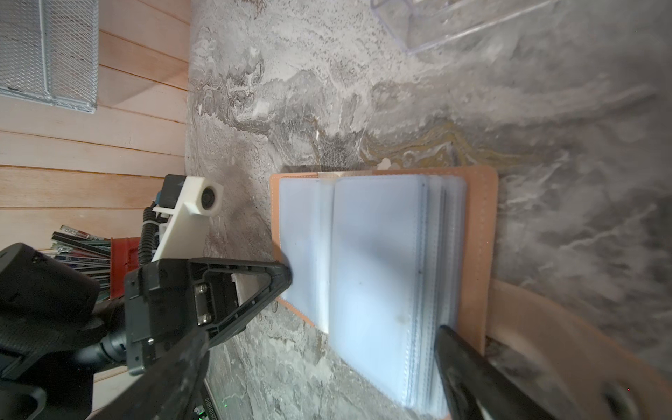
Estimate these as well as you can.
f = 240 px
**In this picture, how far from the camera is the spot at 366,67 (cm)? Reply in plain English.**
The estimated depth of the spot at 366,67 from the camera is 13.9 cm.

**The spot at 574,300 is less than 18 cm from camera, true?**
Yep

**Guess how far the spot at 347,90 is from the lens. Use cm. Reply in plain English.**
The distance between the lens and the spot at 347,90 is 15.1 cm.

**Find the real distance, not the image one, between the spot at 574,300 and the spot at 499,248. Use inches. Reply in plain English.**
Straight-line distance, the spot at 574,300 to the spot at 499,248: 0.9 in.

